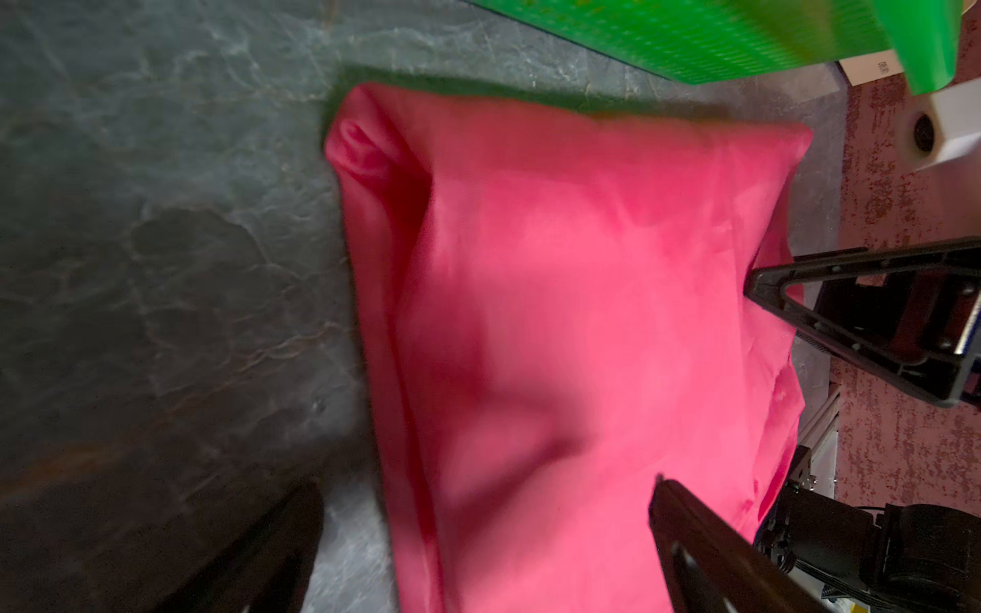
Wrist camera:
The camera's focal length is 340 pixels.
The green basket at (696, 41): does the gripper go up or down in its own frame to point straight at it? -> Move the gripper up.
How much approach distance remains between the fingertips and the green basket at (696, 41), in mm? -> Roughly 102 mm ahead of the tips.
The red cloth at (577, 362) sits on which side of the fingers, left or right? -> Right, I think.
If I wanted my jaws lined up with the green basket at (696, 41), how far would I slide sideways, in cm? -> Close to 8.2 cm to the right.
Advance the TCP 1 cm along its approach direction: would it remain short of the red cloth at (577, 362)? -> Yes.
